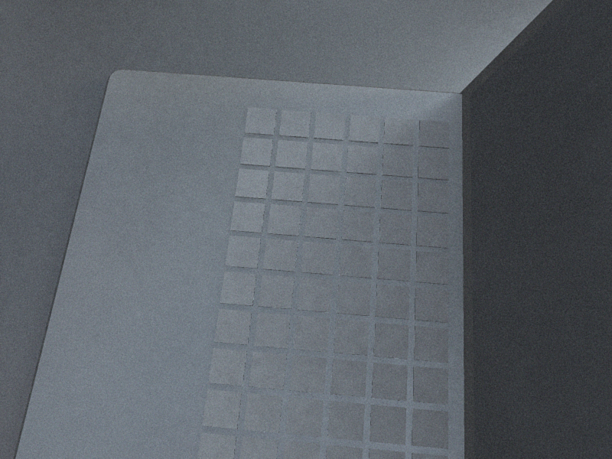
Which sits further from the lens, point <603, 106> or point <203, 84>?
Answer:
Probably point <203, 84>.
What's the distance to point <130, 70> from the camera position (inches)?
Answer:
12.8 inches, roughly.
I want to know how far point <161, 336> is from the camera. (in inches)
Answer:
About 10.8 inches.
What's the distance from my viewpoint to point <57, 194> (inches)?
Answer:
I'd say 12.3 inches.
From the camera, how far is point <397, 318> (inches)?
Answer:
Around 10.8 inches.
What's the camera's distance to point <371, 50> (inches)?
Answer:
It's 13.5 inches away.
